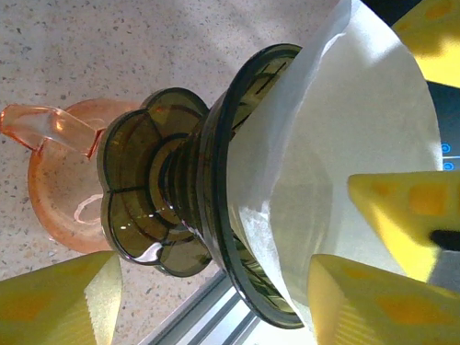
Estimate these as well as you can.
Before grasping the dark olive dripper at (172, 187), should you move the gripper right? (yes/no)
no
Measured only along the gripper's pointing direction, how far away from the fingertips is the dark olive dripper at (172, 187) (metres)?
0.07
